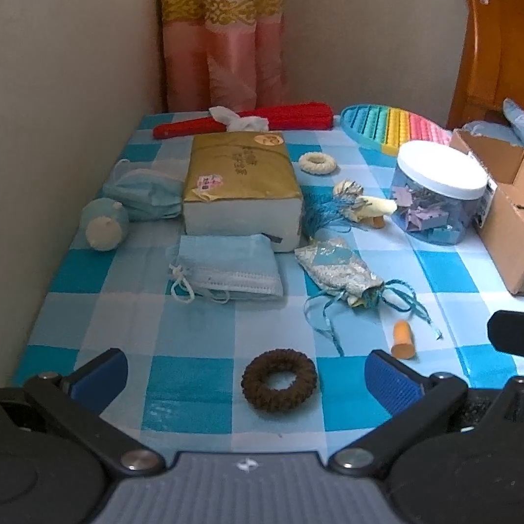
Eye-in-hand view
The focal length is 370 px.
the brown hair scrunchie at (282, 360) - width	4.7 cm
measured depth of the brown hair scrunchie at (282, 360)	22.8 cm
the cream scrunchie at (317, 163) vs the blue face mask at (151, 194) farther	the cream scrunchie
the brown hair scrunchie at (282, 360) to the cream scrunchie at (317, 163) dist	29.1 cm
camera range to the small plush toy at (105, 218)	29.5 cm
